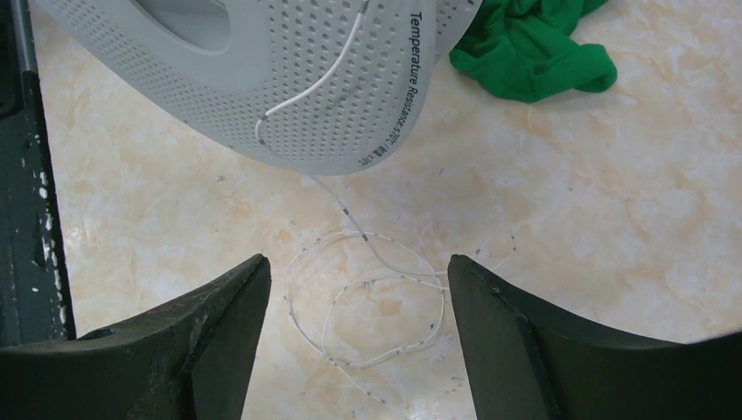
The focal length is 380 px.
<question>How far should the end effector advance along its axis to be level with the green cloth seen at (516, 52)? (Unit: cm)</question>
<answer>Close to 23.8 cm.</answer>
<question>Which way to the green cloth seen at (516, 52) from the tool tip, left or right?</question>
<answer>Pretty sure it's right.</answer>
